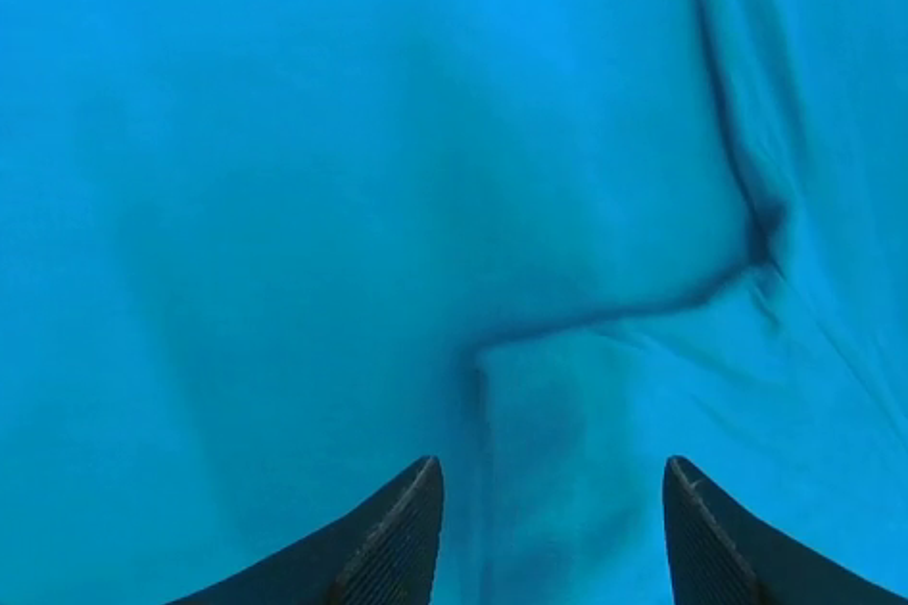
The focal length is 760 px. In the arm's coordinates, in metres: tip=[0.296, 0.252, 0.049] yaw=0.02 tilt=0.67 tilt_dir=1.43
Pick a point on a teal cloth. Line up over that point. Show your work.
Teal cloth: pixel (553, 202)
Spot straight below the gripper: (536, 430)
Offset right in the image ~ 0.004 m
Offset up in the image ~ 0.053 m
Image right, in the arm's axes = (cos(yaw), sin(yaw)) = (cos(0.02), sin(0.02)) = (1.000, 0.020)
Image up, in the arm's axes = (-sin(yaw), cos(yaw)) = (-0.020, 1.000)
Move = offset right * image right + offset up * image up = 0.004 * (1.000, 0.020) + 0.053 * (-0.020, 1.000) = (0.003, 0.053) m
New position = tip + move = (0.296, 0.252) + (0.003, 0.053) = (0.299, 0.305) m
Distance to move = sqrt(0.003**2 + 0.053**2) = 0.053 m
Lined up before moving (within 0.02 m)? 0.053 >= 0.02, so no
